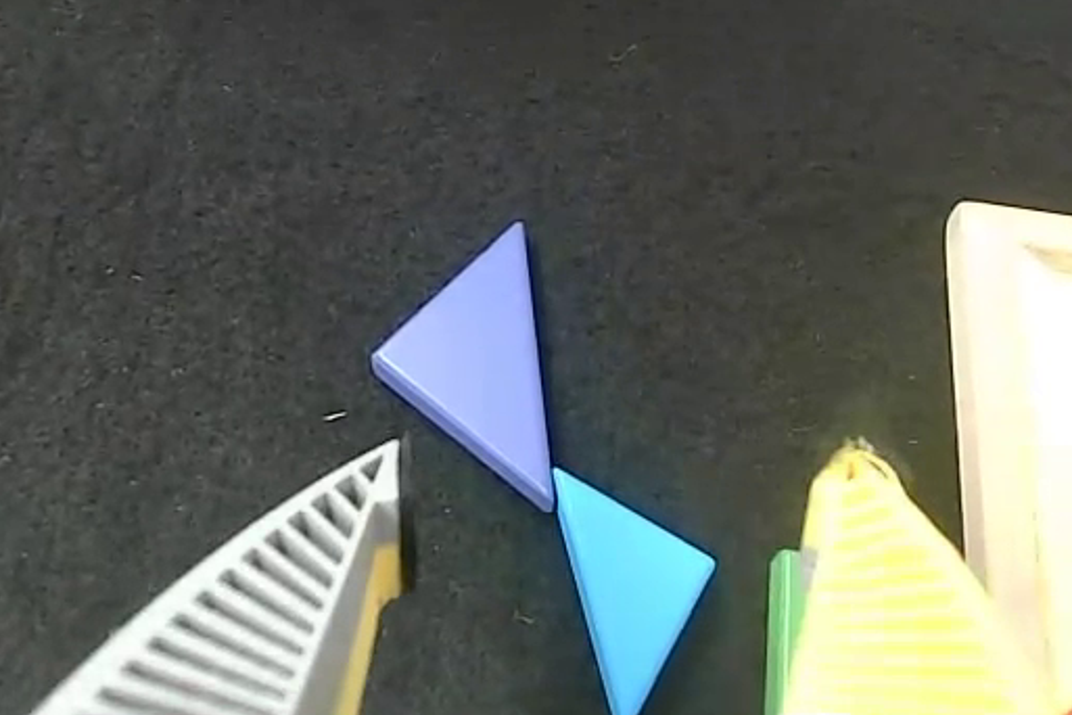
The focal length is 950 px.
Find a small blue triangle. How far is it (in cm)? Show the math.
Location: (642, 578)
Edge pixels: (581, 604), (714, 569)
Size in the image = sqrt((714 - 581)**2 + (604 - 569)**2) = 138 px
True size ~ 2.5 cm
Distance from the camera = focal length * true size / size in the image = 950 * 2.5 / 138 = 17.2 cm
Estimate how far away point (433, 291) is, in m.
0.21
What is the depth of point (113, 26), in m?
0.26
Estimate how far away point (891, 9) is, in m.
0.25
